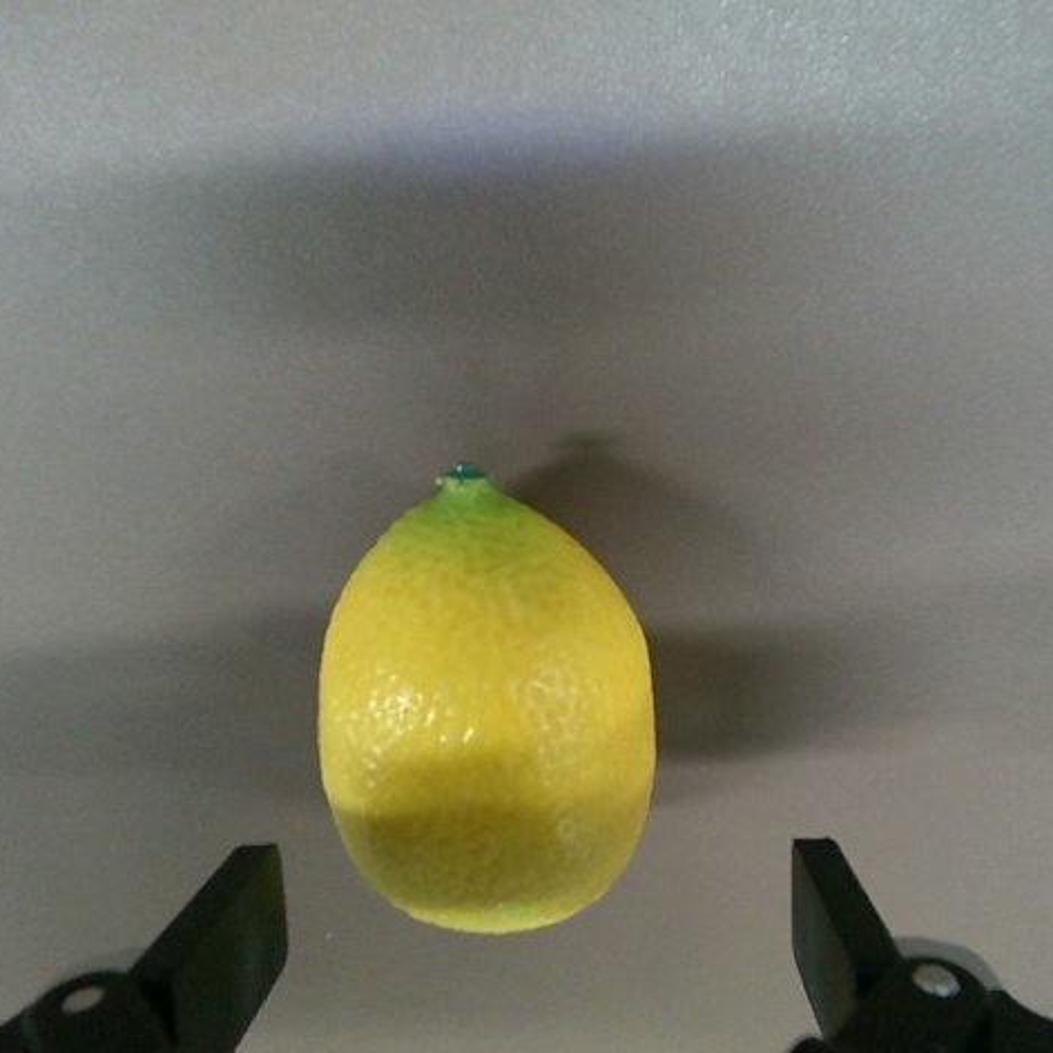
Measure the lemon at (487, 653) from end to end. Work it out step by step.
Actual size: about 8.3 cm
Edge pixels: (487, 478), (487, 931)
Size in the image = 931 - 478 = 453 px
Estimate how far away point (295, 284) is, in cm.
16.7
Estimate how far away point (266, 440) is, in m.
0.181
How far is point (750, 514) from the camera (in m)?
0.180
